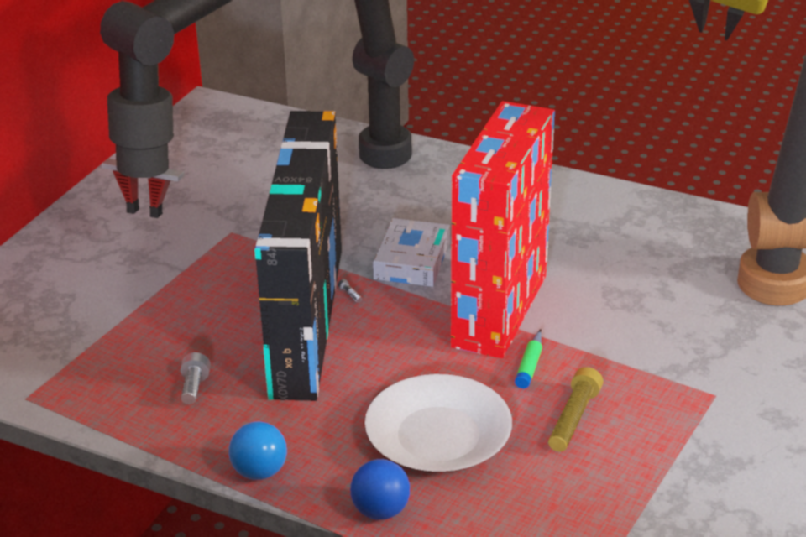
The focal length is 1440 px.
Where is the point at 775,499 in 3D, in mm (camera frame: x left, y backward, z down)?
(-359, -1390, 223)

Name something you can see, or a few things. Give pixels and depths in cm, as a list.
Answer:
- box (500, 227): 147.6 cm
- ball (379, 489): 134.0 cm

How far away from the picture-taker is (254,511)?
139.8 centimetres

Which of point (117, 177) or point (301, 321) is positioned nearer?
point (301, 321)

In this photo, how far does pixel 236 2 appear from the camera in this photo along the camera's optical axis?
269.0cm

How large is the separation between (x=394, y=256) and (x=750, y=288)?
0.411 metres

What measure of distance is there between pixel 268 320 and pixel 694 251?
56.6 cm

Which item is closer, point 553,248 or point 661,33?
point 553,248

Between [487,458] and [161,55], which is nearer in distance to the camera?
[487,458]

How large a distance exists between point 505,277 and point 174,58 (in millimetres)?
740

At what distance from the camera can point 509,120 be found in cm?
155.1

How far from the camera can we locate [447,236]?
174.1 cm

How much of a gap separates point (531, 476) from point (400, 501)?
0.148 metres

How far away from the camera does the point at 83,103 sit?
1.857 meters

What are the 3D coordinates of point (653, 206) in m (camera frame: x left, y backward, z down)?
(-0.316, -1.820, -0.078)

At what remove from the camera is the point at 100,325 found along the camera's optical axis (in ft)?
5.361

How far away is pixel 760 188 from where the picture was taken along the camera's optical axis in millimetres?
3082

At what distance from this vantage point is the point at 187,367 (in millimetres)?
1536
